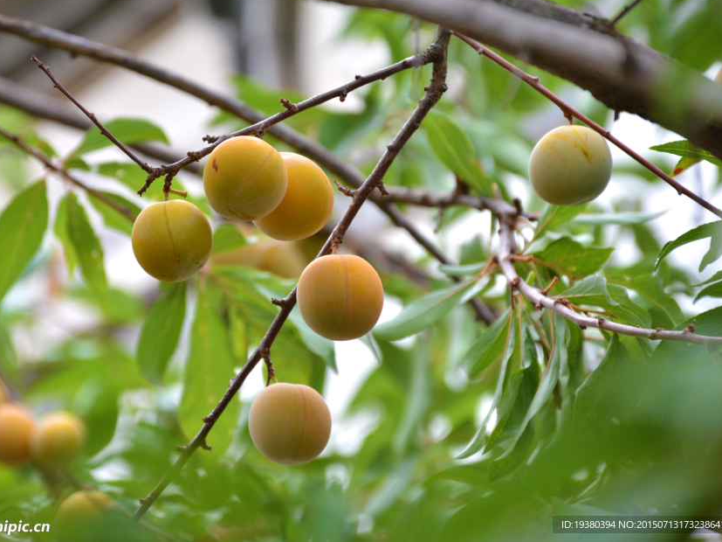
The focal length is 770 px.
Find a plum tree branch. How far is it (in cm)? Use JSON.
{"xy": [326, 248], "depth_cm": 29.2}
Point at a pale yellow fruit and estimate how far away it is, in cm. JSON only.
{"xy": [340, 296], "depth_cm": 27.3}
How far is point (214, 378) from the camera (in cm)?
41.7
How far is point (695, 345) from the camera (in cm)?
26.4
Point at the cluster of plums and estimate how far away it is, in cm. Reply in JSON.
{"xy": [319, 283], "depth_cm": 27.5}
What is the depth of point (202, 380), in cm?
41.8
